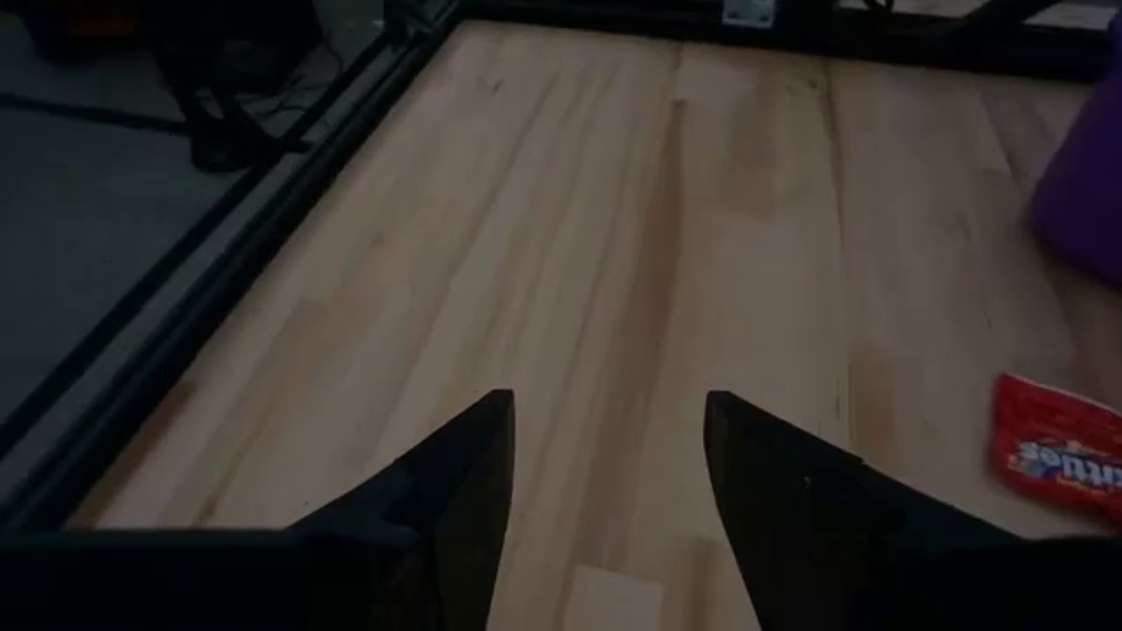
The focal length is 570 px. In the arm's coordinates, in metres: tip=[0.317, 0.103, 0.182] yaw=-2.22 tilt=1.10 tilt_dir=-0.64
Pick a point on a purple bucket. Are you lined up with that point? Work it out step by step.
Purple bucket: pixel (1077, 200)
Spot straight below the gripper: below the picture
Gap right in the picture ≈ 0.314 m
Gap up in the picture ≈ 0.242 m
Picture right, in the arm's axes = (cos(yaw), sin(yaw)) = (cos(-2.22), sin(-2.22)) = (-0.605, -0.797)
Picture up, in the arm's axes = (-sin(yaw), cos(yaw)) = (0.797, -0.605)
Move = gap right · picture right + gap up · picture up = 0.314 · (-0.605, -0.797) + 0.242 · (0.797, -0.605) = (0.003, -0.397) m
Target = tip + move = (0.317, 0.103) + (0.003, -0.397) = (0.320, -0.294) m
Distance to move = √(0.003² + (-0.397)²) = 0.397 m
Lined up (within 0.02 m)? 0.397 ≥ 0.02, so no
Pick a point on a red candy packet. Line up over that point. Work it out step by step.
Red candy packet: pixel (1058, 430)
Spot straight below the gripper: below the picture
Gap right in the picture ≈ 0.248 m
Gap up in the picture ≈ 0.102 m
Picture right, in the arm's axes = (cos(yaw), sin(yaw)) = (cos(-2.22), sin(-2.22)) = (-0.605, -0.797)
Picture up, in the arm's axes = (-sin(yaw), cos(yaw)) = (0.797, -0.605)
Move = gap right · picture right + gap up · picture up = 0.248 · (-0.605, -0.797) + 0.102 · (0.797, -0.605) = (-0.069, -0.259) m
Target = tip + move = (0.317, 0.103) + (-0.069, -0.259) = (0.248, -0.156) m
Distance to move = √((-0.069)² + (-0.259)²) = 0.268 m
Lined up to begin with (within 0.02 m)? 0.268 ≥ 0.02, so no
